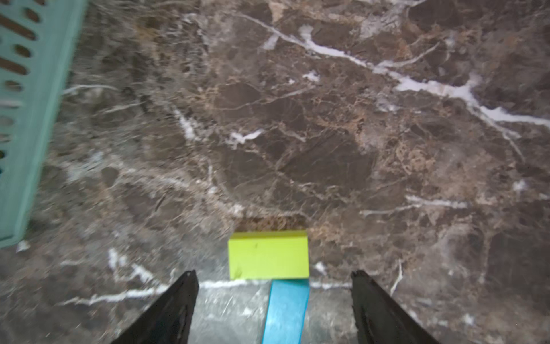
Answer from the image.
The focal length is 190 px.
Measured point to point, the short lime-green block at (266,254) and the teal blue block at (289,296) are 0.03 metres apart.
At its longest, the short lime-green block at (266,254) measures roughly 0.06 metres.
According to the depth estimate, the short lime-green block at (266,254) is 0.15 metres from the camera.
